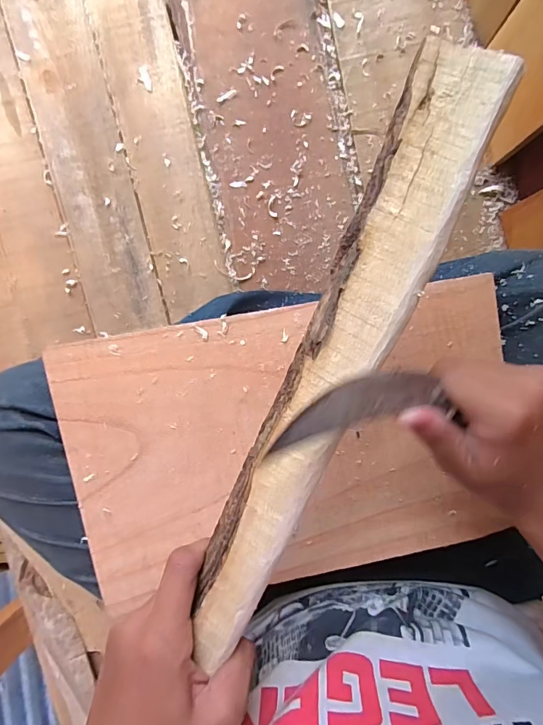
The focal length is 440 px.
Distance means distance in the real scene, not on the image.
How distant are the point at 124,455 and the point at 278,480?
154 mm

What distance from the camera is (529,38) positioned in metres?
0.387

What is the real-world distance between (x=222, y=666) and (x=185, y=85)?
57.3 cm

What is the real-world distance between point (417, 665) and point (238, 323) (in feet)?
0.876

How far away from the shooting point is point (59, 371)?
32.7cm

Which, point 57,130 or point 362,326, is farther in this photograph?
point 57,130

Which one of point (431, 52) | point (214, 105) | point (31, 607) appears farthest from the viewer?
point (31, 607)

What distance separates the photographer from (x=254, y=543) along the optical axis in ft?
0.759

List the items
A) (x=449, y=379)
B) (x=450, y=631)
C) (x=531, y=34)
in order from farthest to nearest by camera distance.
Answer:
(x=531, y=34) > (x=450, y=631) > (x=449, y=379)

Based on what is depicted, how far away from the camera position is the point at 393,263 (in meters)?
0.190

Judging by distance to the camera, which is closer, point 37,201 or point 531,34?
point 531,34

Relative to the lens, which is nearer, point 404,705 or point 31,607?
point 404,705

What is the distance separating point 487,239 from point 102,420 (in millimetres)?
462

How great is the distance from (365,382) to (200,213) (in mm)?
410

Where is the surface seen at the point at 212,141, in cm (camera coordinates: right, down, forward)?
(-6.7, -26.3, 53.7)

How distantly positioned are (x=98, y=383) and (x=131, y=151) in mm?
346

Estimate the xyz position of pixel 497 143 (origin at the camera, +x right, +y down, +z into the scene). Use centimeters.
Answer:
(25.4, -24.5, 46.8)

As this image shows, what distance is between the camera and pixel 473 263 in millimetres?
365

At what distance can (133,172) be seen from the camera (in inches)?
21.57

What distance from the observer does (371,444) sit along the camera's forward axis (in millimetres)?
325

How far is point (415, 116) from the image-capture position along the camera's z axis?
0.600 feet

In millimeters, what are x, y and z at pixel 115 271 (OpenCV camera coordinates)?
(-187, -111, 562)

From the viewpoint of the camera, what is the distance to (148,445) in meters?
0.330
